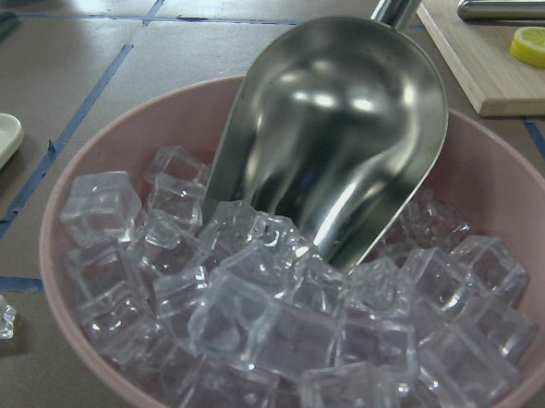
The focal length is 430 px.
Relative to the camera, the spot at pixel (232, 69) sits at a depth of 17.6 in.
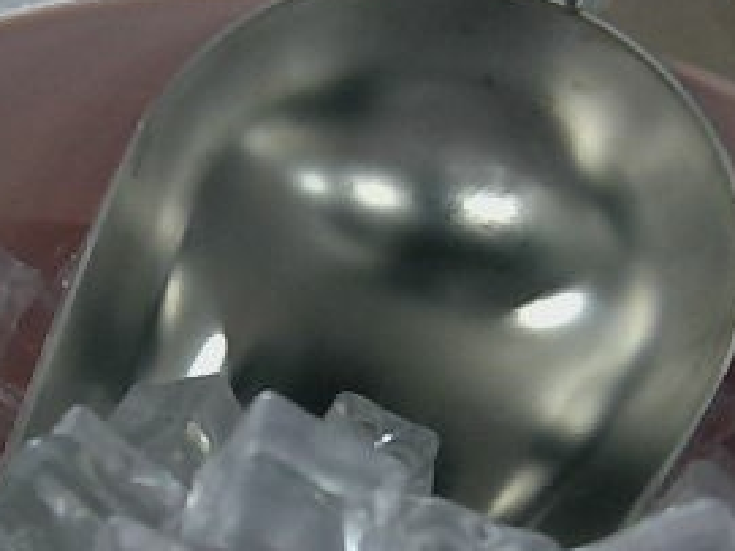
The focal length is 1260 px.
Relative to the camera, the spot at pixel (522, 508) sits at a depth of 8.1 in.
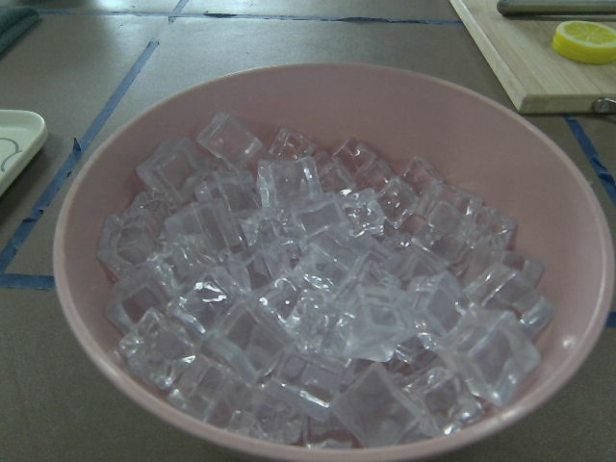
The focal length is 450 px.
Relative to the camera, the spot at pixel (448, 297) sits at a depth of 6.8 in.
